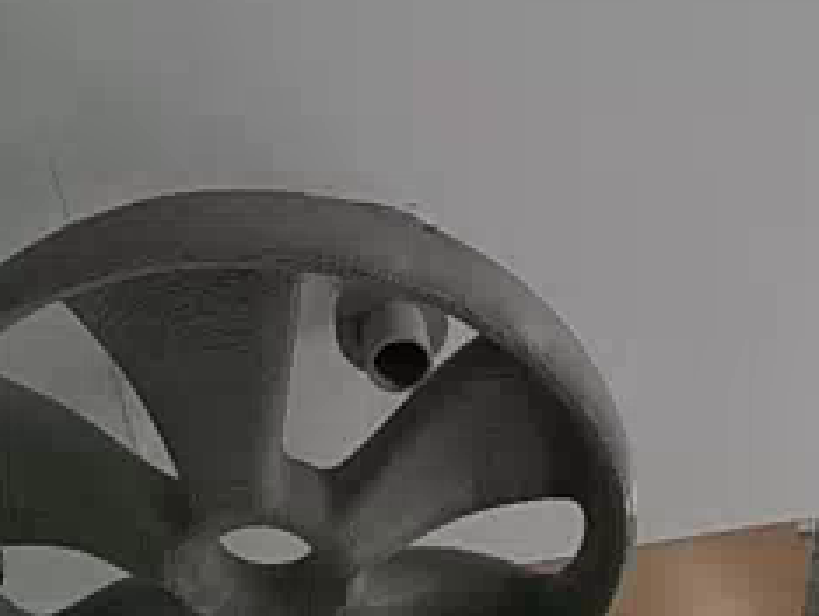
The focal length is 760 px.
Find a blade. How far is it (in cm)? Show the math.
Pixel: (12, 474)
Edges: (24, 541), (48, 399)
Size in the image = √((48 - 24)² + (541 - 399)²) = 144 px
True size ≈ 6.0 cm
Distance from the camera = focal length · true size / size in the image = 760 · 6.0 / 144 = 31.7 cm
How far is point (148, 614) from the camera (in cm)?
33.3
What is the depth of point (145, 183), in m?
0.483
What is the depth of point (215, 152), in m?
0.479
